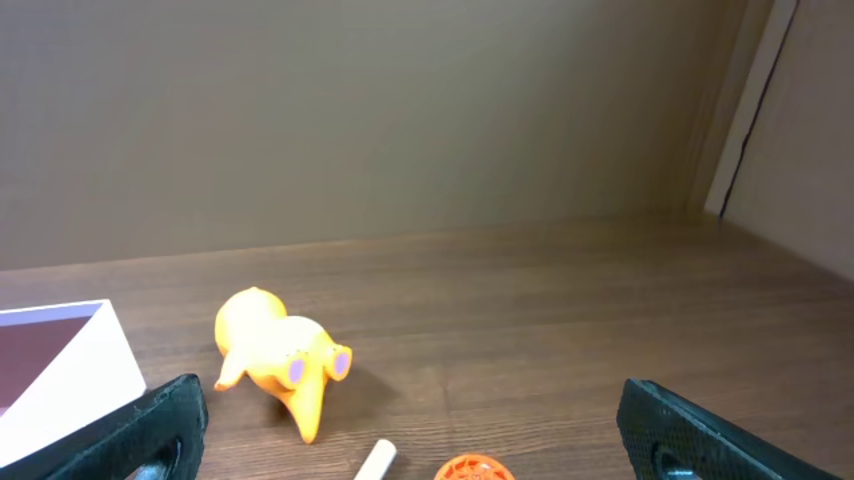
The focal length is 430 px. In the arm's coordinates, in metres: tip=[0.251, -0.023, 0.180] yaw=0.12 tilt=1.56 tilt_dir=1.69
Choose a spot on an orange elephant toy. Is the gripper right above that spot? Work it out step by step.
Orange elephant toy: pixel (274, 360)
Going straight down, the gripper lands: below the picture
Gap right in the picture ≈ -0.112 m
Gap up in the picture ≈ 0.169 m
Picture right, in the arm's axes = (cos(yaw), sin(yaw)) = (cos(0.12), sin(0.12)) = (0.993, 0.120)
Picture up, in the arm's axes = (-sin(yaw), cos(yaw)) = (-0.120, 0.993)
Move = gap right × picture right + gap up × picture up = -0.112 × (0.993, 0.120) + 0.169 × (-0.120, 0.993) = (-0.131, 0.154) m
New position = tip + move = (0.251, -0.023) + (-0.131, 0.154) = (0.120, 0.131) m
Distance to move = √((-0.131)² + 0.154²) = 0.202 m
Lined up (within 0.02 m)? 0.202 ≥ 0.02, so no
